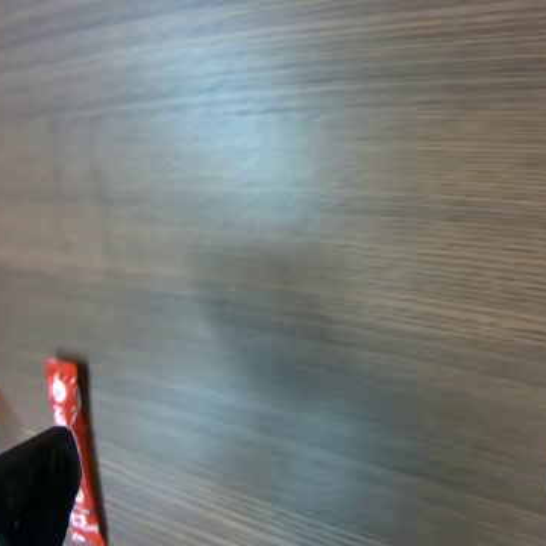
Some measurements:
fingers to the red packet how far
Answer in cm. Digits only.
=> 30.5
